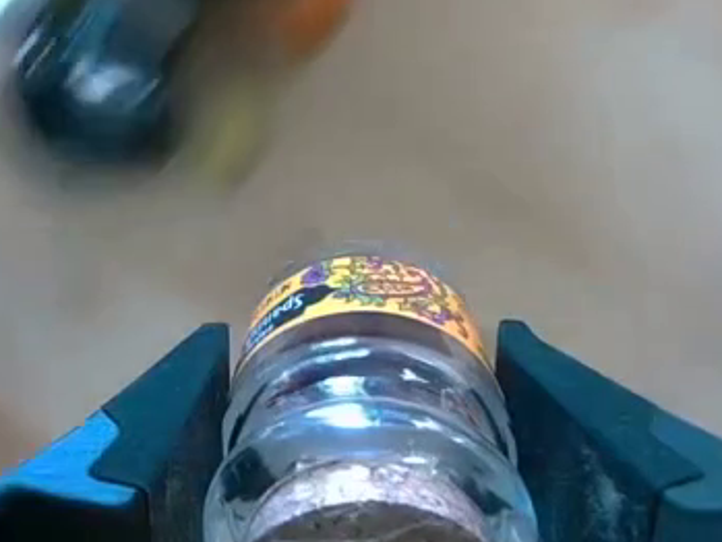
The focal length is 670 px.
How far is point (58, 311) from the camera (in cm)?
33.5
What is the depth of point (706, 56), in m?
0.233
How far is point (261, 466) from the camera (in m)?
0.069
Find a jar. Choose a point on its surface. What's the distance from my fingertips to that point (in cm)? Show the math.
Where the fingertips would meet: at (359, 354), depth ~ 10.9 cm
Jar: at (369, 503), depth ~ 6.1 cm
Ahead = object depth - fingertip depth = 6.1 - 10.9 = -4.8 cm
Right of the fingertips ~ -0.4 cm
Down from the fingertips ~ 0.5 cm
Straight-line distance = sqrt(ahead**2 + right**2 + down**2) = sqrt((-4.8)**2 + (-0.4)**2 + 0.5**2) = 4.8 cm
